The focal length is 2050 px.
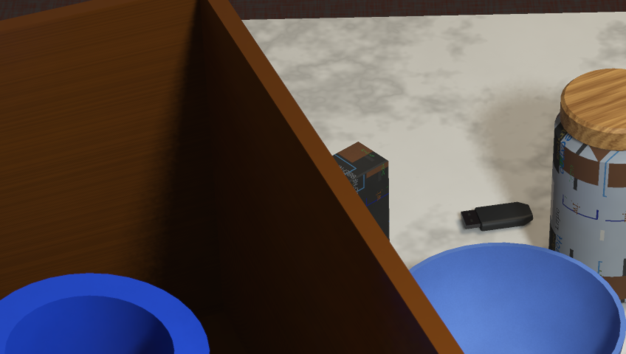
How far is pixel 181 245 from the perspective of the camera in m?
1.127

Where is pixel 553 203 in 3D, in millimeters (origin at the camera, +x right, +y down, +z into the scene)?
(135, 15, 1148)

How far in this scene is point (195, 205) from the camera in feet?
3.658

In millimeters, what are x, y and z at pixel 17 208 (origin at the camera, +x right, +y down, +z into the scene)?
(-155, 16, 1072)

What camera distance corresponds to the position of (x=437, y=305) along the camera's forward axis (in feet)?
3.700

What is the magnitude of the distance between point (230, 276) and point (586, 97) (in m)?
0.218

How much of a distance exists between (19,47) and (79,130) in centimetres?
6.3

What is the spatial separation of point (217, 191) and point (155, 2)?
4.94 inches

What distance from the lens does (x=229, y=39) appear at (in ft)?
3.287

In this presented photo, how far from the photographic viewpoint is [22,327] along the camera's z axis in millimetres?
938

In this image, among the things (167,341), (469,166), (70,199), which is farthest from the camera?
(469,166)

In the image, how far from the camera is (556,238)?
115.4cm

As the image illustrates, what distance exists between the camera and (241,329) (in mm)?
1133

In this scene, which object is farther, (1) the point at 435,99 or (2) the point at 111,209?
(1) the point at 435,99

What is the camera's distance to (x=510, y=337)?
1.134m

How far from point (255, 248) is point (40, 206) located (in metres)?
0.118

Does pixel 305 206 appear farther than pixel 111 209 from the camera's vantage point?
No

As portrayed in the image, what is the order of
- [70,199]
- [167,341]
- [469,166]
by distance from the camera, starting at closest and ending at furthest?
1. [167,341]
2. [70,199]
3. [469,166]

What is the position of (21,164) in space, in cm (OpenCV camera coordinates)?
(-15.1, -0.6, 105.8)

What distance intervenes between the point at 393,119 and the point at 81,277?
400 mm

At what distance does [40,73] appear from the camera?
3.381ft

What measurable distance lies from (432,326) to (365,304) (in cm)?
7.2
